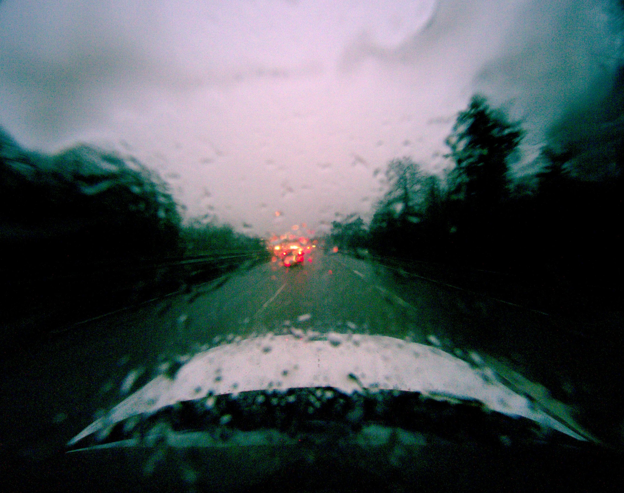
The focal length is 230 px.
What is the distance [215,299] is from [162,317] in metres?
1.61

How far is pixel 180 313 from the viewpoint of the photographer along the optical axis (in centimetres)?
562

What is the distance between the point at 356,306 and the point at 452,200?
2151 centimetres

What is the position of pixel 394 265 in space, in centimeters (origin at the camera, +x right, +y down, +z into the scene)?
(647, 164, 1925)

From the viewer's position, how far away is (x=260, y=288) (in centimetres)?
868

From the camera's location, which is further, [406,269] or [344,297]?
[406,269]

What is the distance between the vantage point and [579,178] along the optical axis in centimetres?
1065

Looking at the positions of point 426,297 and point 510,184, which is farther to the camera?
point 510,184

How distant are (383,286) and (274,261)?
937 centimetres

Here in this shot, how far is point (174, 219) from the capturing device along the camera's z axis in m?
37.4

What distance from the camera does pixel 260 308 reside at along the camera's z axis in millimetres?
5817

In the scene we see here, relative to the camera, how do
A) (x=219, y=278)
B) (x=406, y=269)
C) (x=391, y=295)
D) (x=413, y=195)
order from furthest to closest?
(x=413, y=195) → (x=406, y=269) → (x=219, y=278) → (x=391, y=295)

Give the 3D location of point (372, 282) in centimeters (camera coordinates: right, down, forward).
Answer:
(240, 155, 990)

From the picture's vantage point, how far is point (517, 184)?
13500mm

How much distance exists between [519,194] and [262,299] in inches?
573

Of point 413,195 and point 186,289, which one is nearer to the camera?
point 186,289

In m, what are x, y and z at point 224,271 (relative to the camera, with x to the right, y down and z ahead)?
(-5.47, 1.56, 13.97)

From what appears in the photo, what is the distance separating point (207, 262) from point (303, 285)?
23.4 ft

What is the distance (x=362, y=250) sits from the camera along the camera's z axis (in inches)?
1209

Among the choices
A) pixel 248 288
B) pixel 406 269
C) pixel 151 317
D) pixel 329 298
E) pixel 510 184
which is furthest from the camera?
pixel 406 269

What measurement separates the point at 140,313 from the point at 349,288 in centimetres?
600

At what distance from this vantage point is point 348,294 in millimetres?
7439

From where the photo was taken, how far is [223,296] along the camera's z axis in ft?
23.6
